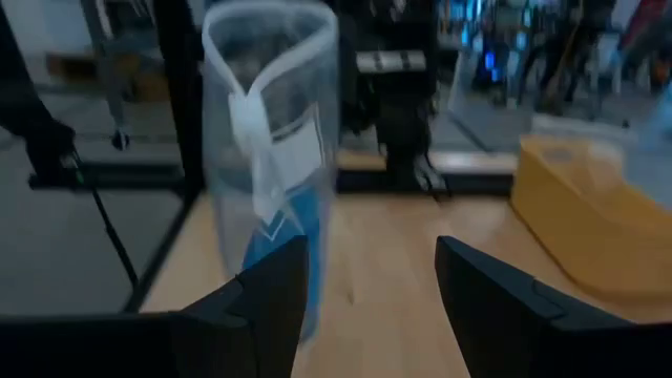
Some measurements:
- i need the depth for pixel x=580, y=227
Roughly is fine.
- 435 millimetres
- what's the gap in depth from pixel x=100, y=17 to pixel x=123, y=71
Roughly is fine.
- 410 millimetres
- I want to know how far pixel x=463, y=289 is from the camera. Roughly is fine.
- 85 millimetres
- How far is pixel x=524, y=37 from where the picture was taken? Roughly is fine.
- 3856 millimetres
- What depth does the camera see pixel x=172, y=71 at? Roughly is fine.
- 489 millimetres
